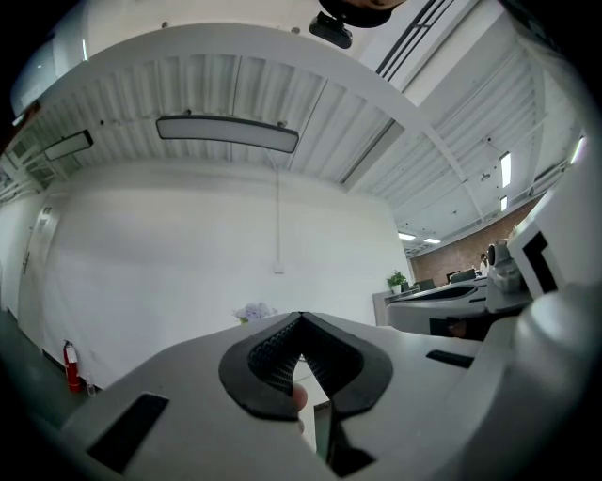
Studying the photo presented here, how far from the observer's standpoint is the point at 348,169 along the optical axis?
1.825m

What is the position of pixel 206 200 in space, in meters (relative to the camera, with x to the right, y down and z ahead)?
(-0.956, -0.397, 1.241)

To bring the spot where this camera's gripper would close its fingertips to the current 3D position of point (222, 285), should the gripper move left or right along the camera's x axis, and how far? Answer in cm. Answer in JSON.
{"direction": "left", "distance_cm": 63.9}

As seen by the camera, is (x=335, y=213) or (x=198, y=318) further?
(x=335, y=213)

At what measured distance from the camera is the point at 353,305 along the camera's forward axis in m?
1.340

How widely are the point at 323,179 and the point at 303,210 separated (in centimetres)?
73.9

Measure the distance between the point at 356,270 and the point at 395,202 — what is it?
6.556 ft

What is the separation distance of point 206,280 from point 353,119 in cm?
205.2

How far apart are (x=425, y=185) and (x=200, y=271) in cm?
352.7

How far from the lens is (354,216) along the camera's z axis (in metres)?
1.898

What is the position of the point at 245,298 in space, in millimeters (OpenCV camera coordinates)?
(-445, 466, 1041)

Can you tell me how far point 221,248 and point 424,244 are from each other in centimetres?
737.4

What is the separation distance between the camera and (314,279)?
131.5cm

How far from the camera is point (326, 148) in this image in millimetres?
1525

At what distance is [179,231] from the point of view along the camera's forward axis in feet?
3.388

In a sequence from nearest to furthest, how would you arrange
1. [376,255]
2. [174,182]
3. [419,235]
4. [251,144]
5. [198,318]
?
[198,318]
[251,144]
[174,182]
[376,255]
[419,235]

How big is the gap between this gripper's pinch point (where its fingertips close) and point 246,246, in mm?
1213

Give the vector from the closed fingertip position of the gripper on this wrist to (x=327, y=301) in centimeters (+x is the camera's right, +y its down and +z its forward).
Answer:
(23.8, 52.8, 116.2)

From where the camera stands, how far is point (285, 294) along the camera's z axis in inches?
45.87

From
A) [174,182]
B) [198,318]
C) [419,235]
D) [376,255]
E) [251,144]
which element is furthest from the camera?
[419,235]

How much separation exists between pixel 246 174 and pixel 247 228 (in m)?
0.748

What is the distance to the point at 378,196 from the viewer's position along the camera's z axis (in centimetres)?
240.6

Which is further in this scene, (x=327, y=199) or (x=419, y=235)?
(x=419, y=235)

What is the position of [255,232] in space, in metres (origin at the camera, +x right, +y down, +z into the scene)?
(-0.437, -0.071, 1.297)

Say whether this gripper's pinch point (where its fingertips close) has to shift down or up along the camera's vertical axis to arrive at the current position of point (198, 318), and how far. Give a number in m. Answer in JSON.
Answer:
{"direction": "down", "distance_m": 0.542}

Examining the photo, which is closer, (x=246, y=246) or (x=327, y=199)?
(x=246, y=246)

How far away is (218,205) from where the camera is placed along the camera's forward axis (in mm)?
1271
